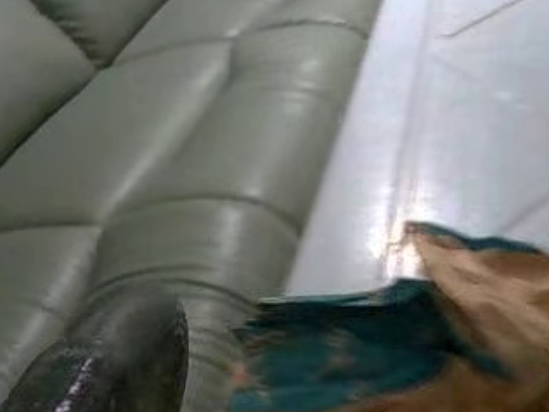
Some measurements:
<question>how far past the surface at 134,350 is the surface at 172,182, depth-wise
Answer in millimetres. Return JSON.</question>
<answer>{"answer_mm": 844}</answer>
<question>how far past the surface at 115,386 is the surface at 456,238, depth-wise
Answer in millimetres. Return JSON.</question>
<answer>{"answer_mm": 67}</answer>
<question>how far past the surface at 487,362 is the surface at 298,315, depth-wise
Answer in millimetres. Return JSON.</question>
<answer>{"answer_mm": 34}</answer>
